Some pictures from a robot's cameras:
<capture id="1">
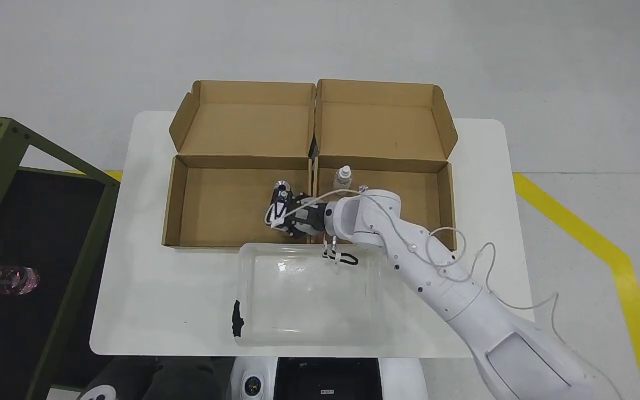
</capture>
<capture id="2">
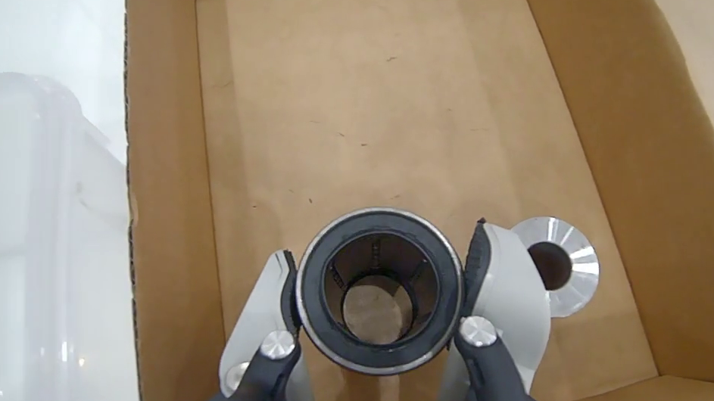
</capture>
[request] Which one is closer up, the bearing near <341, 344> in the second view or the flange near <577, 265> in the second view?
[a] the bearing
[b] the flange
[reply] a
